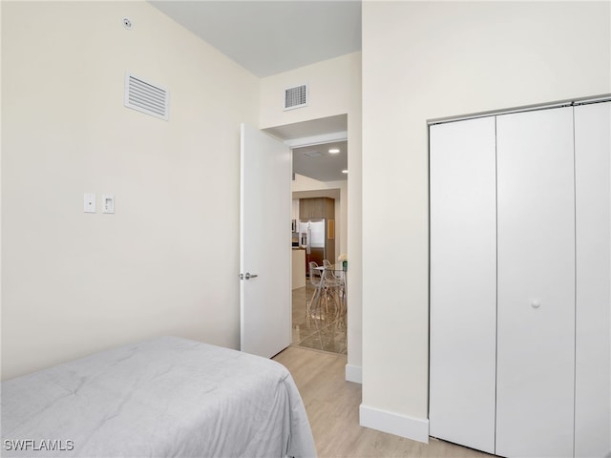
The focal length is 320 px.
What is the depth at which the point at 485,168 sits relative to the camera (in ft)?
5.92

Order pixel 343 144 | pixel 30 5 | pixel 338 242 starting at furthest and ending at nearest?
pixel 338 242, pixel 343 144, pixel 30 5

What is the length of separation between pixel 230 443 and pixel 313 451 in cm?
49

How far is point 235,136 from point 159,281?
1458mm

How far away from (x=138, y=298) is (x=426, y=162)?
2.03 m

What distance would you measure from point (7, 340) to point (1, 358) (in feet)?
0.27

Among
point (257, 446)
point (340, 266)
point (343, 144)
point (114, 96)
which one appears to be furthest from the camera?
point (340, 266)

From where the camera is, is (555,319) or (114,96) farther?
(114,96)

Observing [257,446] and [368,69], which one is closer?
[257,446]

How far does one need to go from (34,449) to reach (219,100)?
2556mm

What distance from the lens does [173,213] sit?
236 centimetres

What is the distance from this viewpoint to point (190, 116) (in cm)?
251

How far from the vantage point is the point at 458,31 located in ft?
6.02

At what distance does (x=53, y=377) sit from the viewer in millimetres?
1410

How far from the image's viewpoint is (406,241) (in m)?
1.96

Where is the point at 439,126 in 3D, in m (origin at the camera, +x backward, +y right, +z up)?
(-1.92, 0.81, 0.62)

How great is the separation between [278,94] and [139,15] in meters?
1.35

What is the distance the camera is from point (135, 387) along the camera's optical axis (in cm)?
130

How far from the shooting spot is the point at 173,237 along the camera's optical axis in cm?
236

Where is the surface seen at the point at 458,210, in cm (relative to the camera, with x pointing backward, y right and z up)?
(-186, 90, 11)

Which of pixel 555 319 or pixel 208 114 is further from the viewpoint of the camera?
pixel 208 114

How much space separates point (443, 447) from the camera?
187 cm

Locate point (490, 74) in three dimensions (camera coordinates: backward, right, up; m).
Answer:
(-1.76, 1.02, 0.85)
